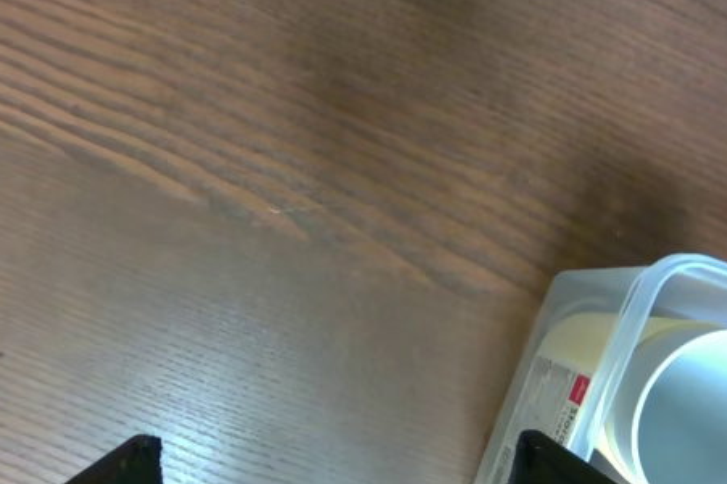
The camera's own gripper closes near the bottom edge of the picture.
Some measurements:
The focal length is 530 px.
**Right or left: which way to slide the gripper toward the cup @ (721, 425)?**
Right.

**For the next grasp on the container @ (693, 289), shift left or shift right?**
Right.

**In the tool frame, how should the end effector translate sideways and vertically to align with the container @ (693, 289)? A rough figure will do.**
Right: 152 mm; down: 27 mm.

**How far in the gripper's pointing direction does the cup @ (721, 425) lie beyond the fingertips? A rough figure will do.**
106 mm.

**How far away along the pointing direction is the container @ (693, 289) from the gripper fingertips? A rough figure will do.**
120 mm.

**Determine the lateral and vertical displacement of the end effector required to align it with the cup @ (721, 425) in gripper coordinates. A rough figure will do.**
Right: 175 mm; down: 88 mm.

